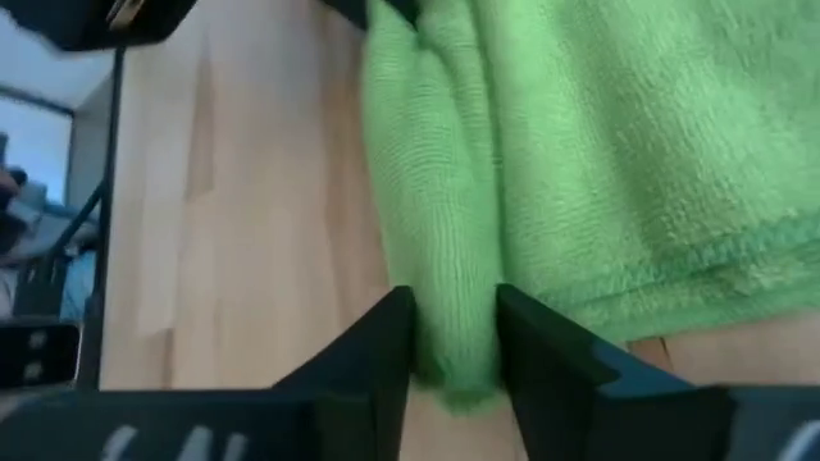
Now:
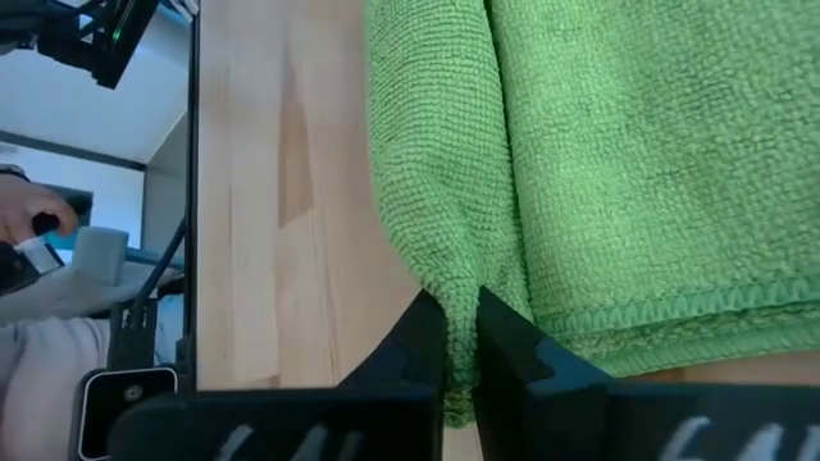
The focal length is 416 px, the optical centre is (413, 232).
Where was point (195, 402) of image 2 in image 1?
on the gripper
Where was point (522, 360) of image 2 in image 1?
on the gripper
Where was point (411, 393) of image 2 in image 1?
on the gripper
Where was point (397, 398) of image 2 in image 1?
on the gripper
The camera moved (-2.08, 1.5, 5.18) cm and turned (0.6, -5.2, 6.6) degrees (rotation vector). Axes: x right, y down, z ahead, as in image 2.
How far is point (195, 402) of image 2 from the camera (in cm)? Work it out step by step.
Same point in image 1: it moves with the camera, so can't triangulate
Depth ≈ 3.4 cm
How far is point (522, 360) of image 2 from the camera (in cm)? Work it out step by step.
Same point in image 1: it moves with the camera, so can't triangulate
Depth ≈ 6.5 cm
